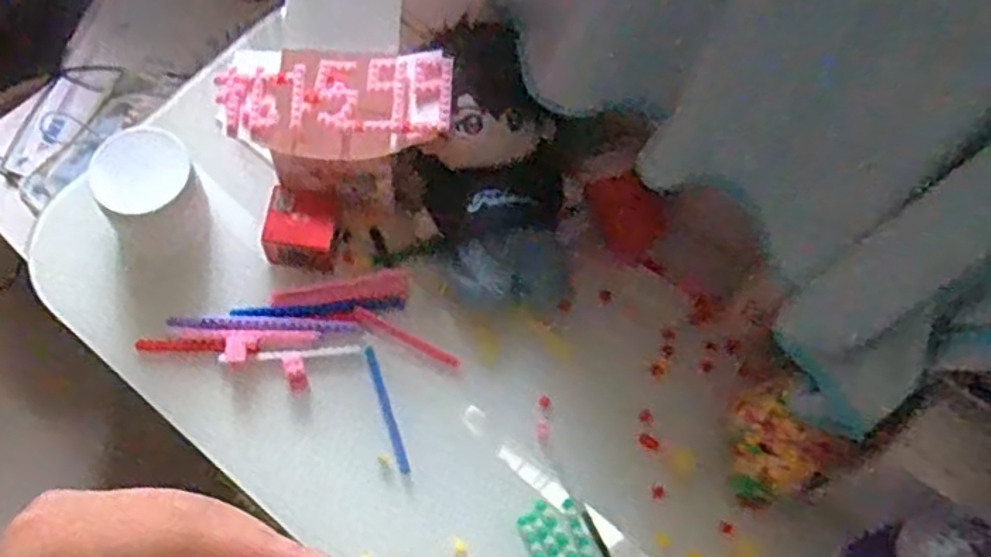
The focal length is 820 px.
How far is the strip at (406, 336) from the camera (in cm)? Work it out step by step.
Edge pixels: (353, 312), (460, 368)
Physical span: about 9.4 cm
Span in the image = sqrt((460 - 353)^2 + (368 - 312)^2) = 121 px
Distance from the camera = focal length * physical span / span in the image = 820 * 9.4 / 121 = 63.7 cm
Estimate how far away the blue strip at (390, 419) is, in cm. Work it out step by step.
Edge pixels: (368, 345), (405, 476)
Physical span: about 10.4 cm
Span in the image = sqrt((405 - 368)^2 + (476 - 345)^2) = 136 px
Distance from the camera = focal length * physical span / span in the image = 820 * 10.4 / 136 = 62.7 cm
